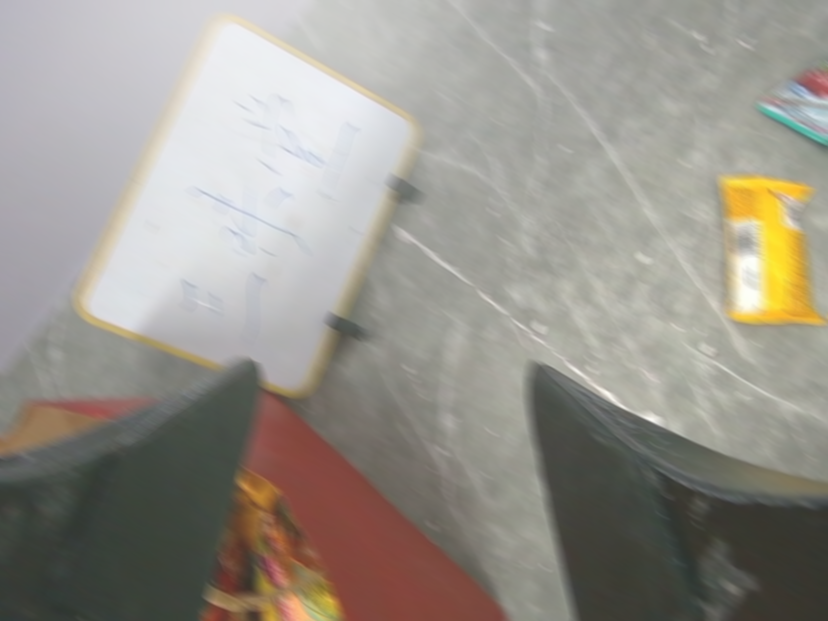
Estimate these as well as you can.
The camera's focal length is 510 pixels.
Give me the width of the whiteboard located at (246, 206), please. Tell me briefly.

I'd say 21.2 cm.

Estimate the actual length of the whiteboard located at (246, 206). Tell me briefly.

Best guess, 29.9 cm.

